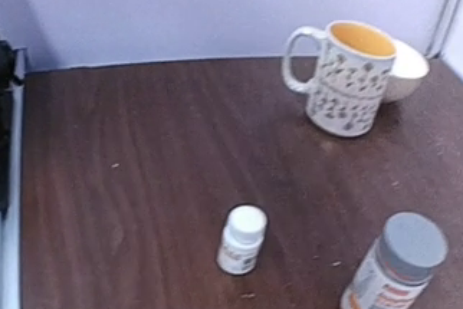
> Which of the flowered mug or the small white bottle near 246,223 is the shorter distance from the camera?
The small white bottle
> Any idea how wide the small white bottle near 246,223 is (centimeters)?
3.3 cm
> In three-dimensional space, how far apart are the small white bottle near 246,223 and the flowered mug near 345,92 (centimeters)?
23.7 cm
